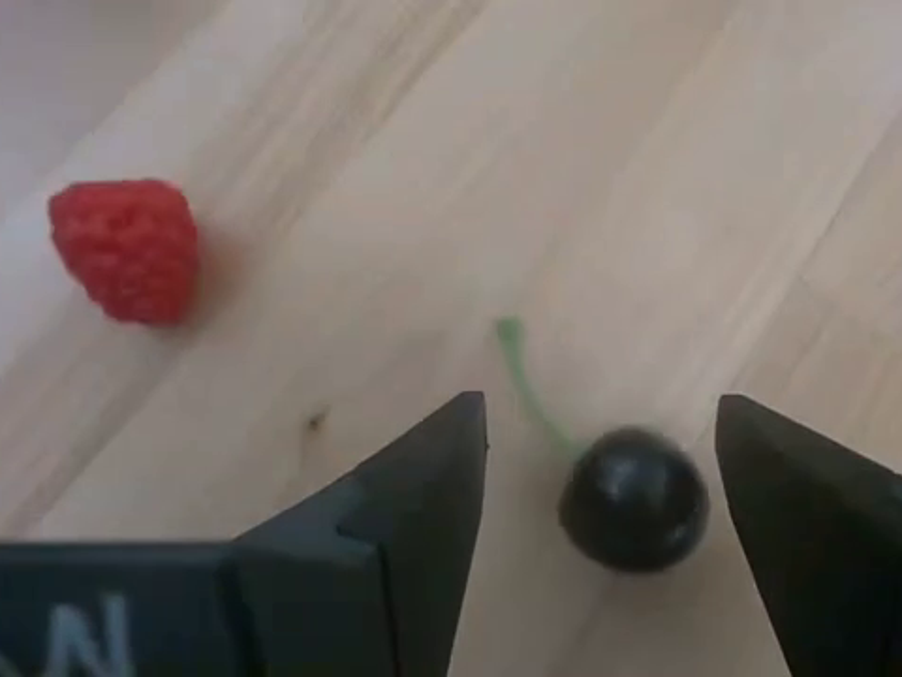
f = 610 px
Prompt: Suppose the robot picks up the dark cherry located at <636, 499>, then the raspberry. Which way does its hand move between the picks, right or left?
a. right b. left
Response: b.

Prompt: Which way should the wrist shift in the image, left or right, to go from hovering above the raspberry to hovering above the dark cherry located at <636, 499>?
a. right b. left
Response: a.

